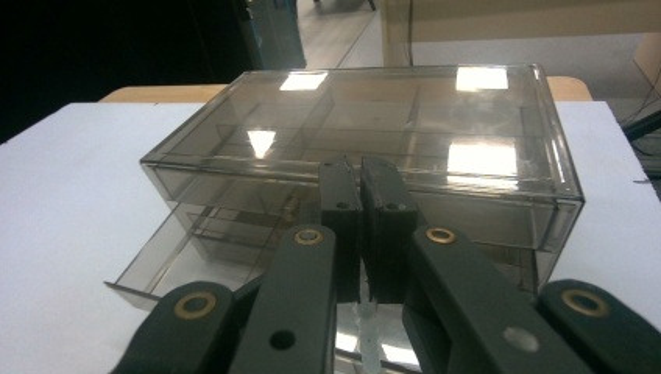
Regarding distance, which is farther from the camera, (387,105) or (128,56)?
(128,56)

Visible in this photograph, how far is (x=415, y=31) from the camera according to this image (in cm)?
121.5

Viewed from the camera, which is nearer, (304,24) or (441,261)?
(441,261)

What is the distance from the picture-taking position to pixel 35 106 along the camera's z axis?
3.204 ft

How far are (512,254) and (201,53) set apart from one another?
136.0cm

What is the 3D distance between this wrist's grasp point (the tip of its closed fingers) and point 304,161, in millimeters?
84

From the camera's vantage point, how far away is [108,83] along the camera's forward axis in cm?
116.2

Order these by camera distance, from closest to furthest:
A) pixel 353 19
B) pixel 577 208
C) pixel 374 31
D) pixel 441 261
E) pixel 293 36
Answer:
pixel 441 261
pixel 577 208
pixel 293 36
pixel 374 31
pixel 353 19

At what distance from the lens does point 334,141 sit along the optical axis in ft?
0.661

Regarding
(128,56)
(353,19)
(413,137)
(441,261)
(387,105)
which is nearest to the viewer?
(441,261)

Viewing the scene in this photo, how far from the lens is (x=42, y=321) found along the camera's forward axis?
0.259 metres

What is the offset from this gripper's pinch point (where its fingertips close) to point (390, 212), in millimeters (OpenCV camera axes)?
(5, -1, -35)

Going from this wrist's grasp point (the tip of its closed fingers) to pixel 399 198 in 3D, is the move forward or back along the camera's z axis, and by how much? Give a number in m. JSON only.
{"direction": "back", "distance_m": 0.031}

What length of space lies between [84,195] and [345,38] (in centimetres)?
204.6

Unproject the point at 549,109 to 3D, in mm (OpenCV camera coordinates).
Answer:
(120, -42, 184)

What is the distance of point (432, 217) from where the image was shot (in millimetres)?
163

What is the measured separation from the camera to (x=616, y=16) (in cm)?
102.0

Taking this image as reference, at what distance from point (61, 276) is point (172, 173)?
182 millimetres

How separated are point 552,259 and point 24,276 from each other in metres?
0.403

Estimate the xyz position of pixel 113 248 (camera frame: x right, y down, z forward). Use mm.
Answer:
(-198, 57, 307)

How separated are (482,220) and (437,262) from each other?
0.103m

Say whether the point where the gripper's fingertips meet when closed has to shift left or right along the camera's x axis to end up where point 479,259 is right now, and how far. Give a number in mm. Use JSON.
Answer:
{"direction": "right", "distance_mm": 20}

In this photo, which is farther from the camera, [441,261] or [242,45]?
[242,45]

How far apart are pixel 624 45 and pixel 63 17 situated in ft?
8.390

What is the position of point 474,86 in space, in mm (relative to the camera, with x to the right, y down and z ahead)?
(93, -65, 218)

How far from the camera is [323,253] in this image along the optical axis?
0.068 m

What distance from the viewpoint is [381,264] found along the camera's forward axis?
0.082 meters
